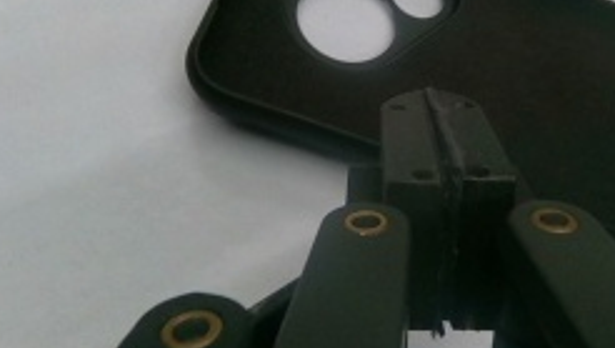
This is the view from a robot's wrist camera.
Does the gap between the lens and the surface at (371, 276) exceed 13 centimetres?
No
Along the viewing direction, how far away is the surface at (348, 78)? Use centimetres.
Roughly 14.8 centimetres
How far is the surface at (376, 261) from me, looking through this camera? Use centimetres.
Roughly 6.7 centimetres
What distance is the surface at (181, 141) from the camera at? Use centimetres.
Roughly 13.7 centimetres
How far would I have to move to get from the surface at (476, 18) to the surface at (348, 78) in a straight line? Use centimetres.
Roughly 4.8 centimetres
Estimate the camera's range to the surface at (476, 18). Use centimetres.
Roughly 16.0 centimetres
Looking at this photo, what's the depth of the surface at (253, 88)? Use centimetres.
Roughly 14.1 centimetres
